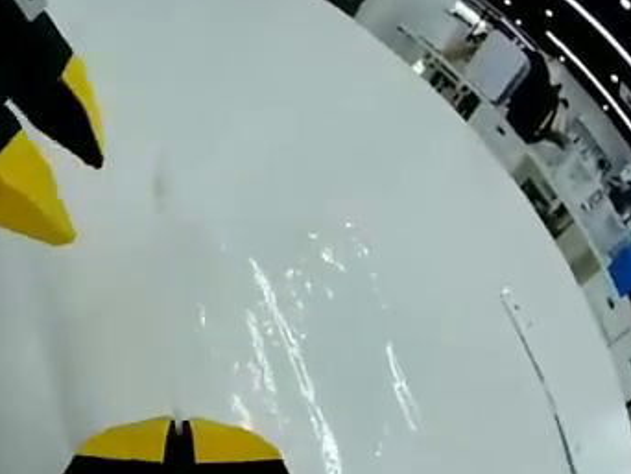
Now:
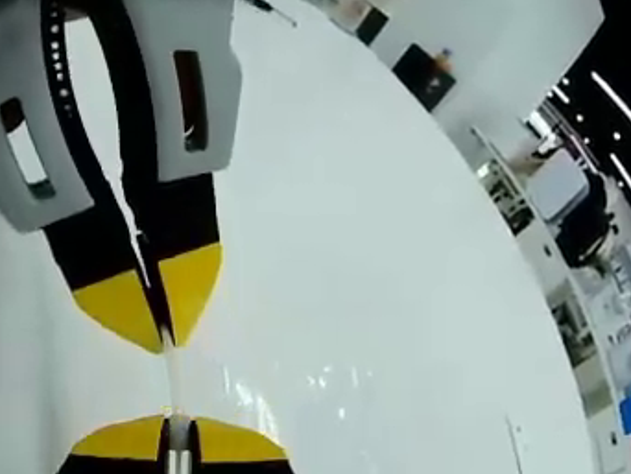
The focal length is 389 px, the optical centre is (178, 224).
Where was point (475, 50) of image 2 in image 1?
out of view
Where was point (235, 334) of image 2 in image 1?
[171, 269]
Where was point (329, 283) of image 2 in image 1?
[270, 192]
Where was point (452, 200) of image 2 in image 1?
[391, 92]
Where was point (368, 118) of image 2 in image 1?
[284, 29]
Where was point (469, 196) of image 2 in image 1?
[408, 87]
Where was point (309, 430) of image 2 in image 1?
[284, 357]
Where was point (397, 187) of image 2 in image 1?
[328, 87]
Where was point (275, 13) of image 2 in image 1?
out of view
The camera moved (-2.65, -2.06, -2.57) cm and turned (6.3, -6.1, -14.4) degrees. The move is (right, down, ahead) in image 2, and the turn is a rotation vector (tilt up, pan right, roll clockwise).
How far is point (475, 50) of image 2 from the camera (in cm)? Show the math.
Match in image 1: out of view, so can't triangulate
Depth ≈ 164.7 cm
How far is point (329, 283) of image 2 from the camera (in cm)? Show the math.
Match in image 1: (270, 192)
Lens distortion: too large to triangulate
Depth ≈ 31.1 cm
